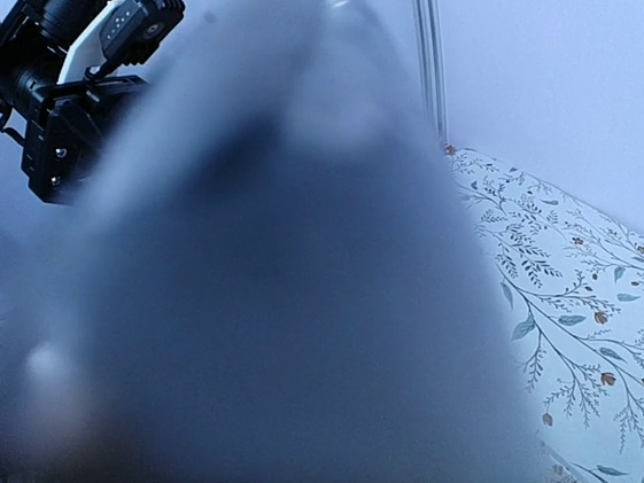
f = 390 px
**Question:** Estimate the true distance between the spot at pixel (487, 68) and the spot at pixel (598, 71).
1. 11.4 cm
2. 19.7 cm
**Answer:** 2

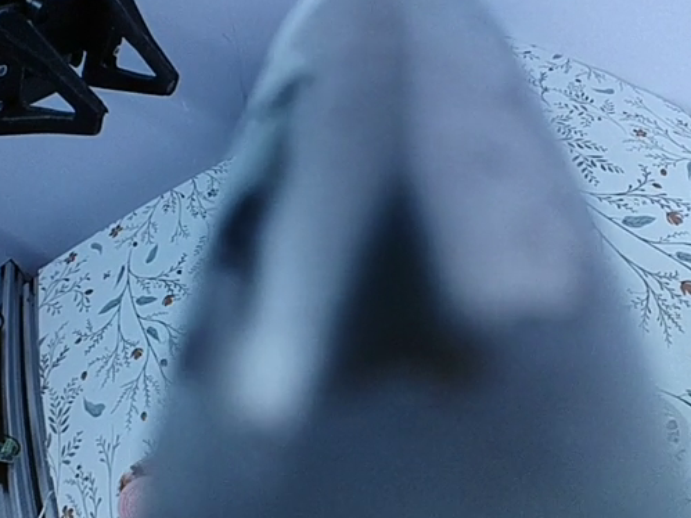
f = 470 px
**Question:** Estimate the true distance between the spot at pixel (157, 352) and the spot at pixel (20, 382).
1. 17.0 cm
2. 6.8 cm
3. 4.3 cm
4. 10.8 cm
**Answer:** 1

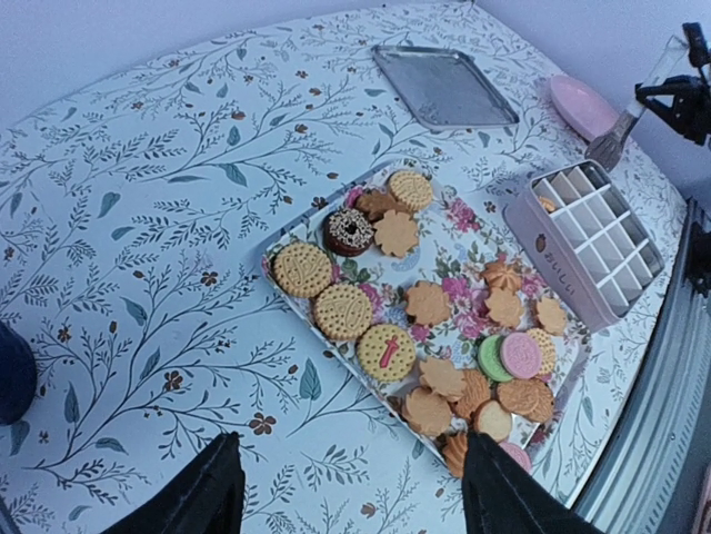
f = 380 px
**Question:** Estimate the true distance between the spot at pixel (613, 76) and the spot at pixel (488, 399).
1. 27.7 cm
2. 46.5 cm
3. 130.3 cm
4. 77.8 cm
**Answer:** 4

